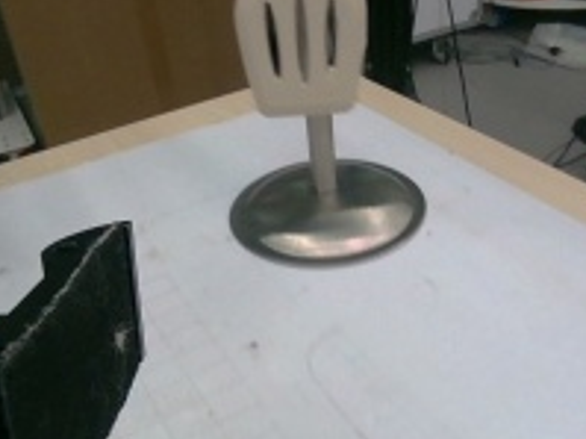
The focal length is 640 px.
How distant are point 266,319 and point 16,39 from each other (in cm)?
162.2

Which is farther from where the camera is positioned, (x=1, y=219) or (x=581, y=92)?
(x=581, y=92)

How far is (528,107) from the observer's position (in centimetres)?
208.2

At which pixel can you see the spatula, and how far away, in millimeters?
[301, 22], 409 millimeters

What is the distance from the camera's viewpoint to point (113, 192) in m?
0.543

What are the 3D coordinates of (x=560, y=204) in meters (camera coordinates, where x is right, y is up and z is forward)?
(0.199, 0.011, 0.469)

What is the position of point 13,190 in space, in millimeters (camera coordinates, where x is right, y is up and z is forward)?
(-243, 25, 563)

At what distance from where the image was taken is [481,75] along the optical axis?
2351 millimetres

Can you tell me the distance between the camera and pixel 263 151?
580mm

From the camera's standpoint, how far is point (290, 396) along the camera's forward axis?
0.338 m

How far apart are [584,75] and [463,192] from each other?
204.7 cm

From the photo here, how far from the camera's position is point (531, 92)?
2.180 m

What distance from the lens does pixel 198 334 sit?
0.387m

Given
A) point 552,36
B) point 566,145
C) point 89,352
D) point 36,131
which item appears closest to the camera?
point 89,352

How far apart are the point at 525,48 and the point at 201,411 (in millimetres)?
2521

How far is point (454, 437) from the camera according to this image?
0.306 m

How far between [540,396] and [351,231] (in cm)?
17.6

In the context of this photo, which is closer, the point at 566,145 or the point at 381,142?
the point at 381,142
